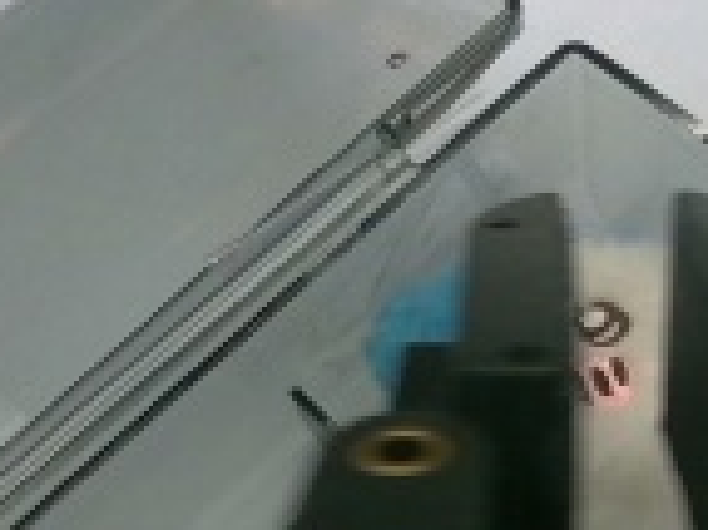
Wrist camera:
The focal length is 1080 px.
the point at column 646, row 2 range from camera: 21.4 cm
the point at column 413, row 235 camera range: 15.4 cm
sensor-to-point at column 398, row 22 distance: 22.4 cm
camera-to-point at column 56, row 160 distance: 22.1 cm
the point at column 660, row 502 camera range: 11.7 cm
